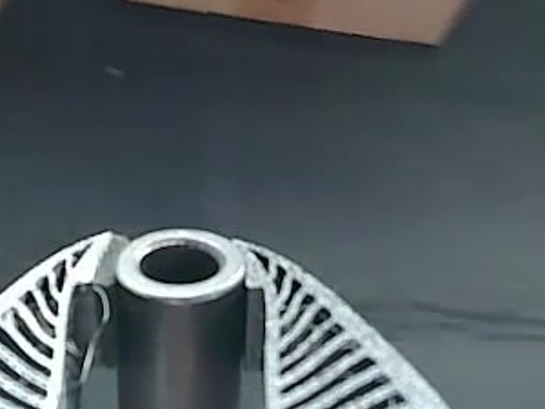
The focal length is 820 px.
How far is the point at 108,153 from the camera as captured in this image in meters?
0.359

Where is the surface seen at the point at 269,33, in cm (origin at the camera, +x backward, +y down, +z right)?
(-44.9, -9.4, -0.1)

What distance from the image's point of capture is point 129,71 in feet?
1.303

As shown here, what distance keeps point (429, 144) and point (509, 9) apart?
0.162 m

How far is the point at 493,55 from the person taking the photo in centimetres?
49.5

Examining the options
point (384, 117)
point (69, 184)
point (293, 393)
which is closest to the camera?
point (293, 393)

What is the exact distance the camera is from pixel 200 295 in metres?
0.116

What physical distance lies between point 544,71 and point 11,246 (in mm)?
333

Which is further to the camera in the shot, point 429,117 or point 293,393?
point 429,117

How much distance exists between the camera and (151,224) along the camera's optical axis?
0.340 metres

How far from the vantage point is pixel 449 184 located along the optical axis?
0.409m

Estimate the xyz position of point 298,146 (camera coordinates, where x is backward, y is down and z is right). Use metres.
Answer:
(-0.396, -0.028, 0.013)

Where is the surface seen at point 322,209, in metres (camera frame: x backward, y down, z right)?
(-0.374, 0.002, 0.022)

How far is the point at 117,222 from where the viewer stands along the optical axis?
33.6 cm

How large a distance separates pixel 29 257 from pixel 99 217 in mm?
34

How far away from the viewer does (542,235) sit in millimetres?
404

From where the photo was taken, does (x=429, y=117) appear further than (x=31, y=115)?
Yes

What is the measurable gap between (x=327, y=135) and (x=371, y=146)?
0.073ft

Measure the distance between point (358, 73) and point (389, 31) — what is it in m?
0.038

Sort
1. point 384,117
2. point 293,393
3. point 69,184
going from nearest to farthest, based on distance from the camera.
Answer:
point 293,393, point 69,184, point 384,117

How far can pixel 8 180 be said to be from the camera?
1.095 ft

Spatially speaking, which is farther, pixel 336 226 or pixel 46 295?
pixel 336 226

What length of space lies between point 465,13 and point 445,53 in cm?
5.1
